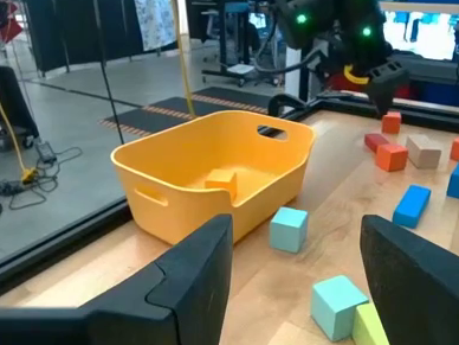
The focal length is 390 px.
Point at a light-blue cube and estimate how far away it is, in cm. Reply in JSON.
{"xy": [337, 296], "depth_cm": 27.5}
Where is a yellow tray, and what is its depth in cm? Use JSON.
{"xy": [167, 161], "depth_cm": 44.1}
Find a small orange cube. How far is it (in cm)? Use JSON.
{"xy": [393, 123], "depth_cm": 66.1}
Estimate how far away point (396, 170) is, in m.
0.535
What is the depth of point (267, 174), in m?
0.504
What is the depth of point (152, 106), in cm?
388.5
